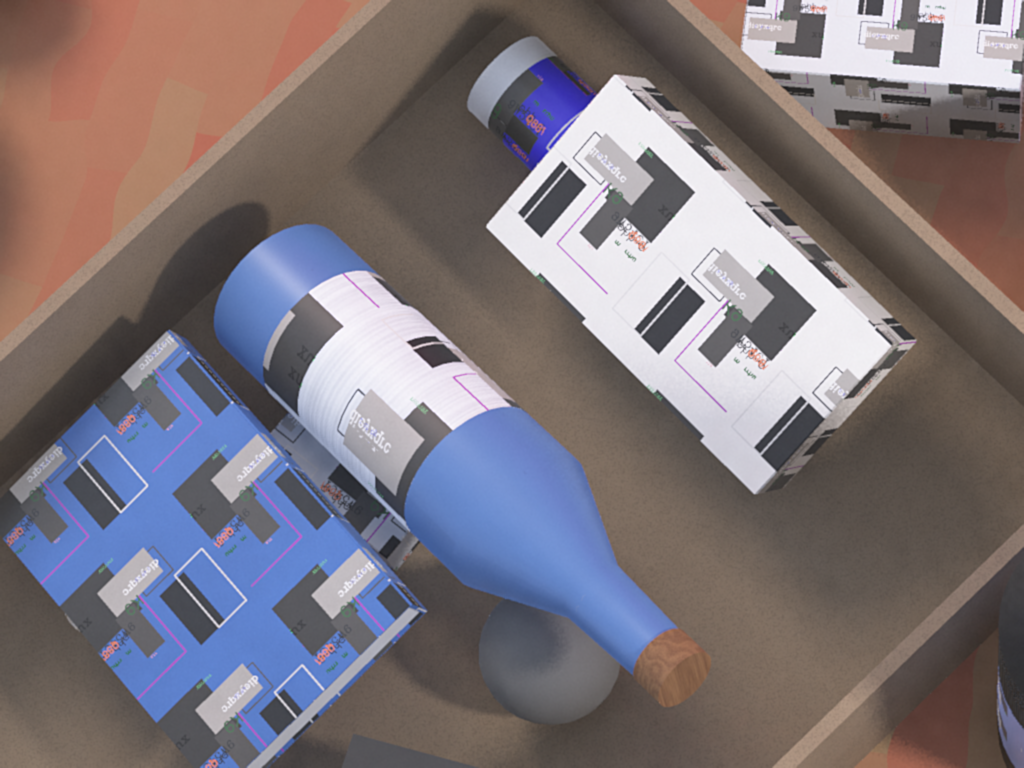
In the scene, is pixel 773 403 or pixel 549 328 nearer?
pixel 773 403

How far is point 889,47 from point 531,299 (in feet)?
0.707

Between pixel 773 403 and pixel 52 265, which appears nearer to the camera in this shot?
pixel 773 403

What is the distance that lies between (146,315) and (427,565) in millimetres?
184

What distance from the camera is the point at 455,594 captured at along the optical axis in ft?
5.488

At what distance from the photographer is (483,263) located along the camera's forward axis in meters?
1.717

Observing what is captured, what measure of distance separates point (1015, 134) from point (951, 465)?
0.547ft

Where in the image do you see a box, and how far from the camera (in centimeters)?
(700, 283), 161.1 centimeters

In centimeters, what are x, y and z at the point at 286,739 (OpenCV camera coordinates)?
(-10.4, 16.4, 160.6)

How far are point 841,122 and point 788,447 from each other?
194 millimetres

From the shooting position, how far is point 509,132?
5.558 feet

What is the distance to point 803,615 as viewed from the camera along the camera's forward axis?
1.648 metres

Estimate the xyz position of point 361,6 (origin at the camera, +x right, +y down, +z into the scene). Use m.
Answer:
(-0.076, -0.192, 1.767)

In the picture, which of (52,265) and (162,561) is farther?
(52,265)

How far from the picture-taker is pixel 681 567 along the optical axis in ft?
5.452

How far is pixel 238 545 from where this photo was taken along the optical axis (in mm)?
1613

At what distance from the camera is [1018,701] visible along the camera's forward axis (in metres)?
1.425

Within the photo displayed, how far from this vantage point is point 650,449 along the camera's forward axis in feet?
5.512

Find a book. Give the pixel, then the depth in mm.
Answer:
[204,562], 1617 mm
